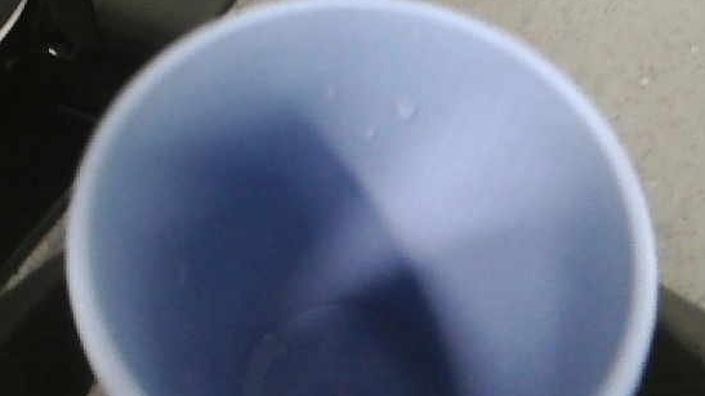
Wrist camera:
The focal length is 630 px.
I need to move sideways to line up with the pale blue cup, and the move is 0.5 cm to the right.
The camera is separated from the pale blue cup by 13.4 cm.
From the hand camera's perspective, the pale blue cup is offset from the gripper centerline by 0.2 cm up.
